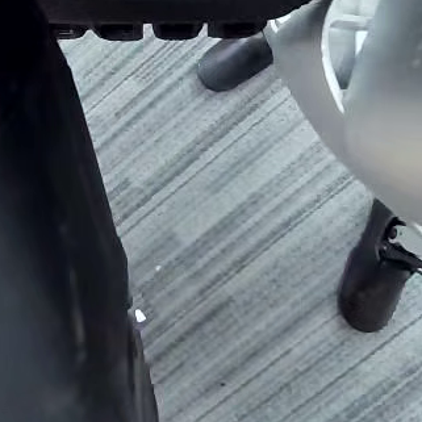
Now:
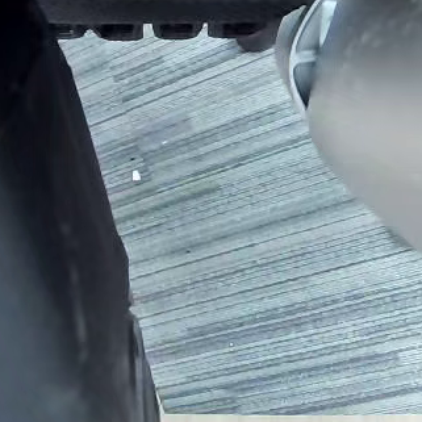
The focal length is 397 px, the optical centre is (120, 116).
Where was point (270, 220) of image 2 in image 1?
[293, 316]
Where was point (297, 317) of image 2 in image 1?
[362, 417]
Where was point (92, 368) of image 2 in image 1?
on the gripper
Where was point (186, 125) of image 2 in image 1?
[172, 240]
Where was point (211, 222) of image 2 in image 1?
[235, 339]
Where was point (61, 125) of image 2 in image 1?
on the gripper
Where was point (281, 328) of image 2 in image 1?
out of view
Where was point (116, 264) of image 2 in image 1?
on the gripper
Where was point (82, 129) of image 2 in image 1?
on the gripper
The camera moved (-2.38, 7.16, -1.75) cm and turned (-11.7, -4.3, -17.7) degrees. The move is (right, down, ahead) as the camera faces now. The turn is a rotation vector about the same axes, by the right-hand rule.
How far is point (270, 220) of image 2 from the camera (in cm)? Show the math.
In image 1: (293, 316)
Lens distortion: small
With the camera's turn undone = (293, 316) rotated by (11.7, 4.3, 17.7) degrees = (258, 271)
Shift in y = 271 - 220 = 51 px
Pixels from centre = 271 - 116 = 155 px
Depth = (focal length * move down - pixels from centre * move ahead) / shift = (397 * 7.16 - 155 * (-1.75)) / 51 = (2842.52 - (-271.25)) / 51 = 3113.77 / 51 = 61.1 cm
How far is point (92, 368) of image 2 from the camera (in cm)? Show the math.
In image 1: it moves with the camera, so can't triangulate
Depth: about 6.0 cm
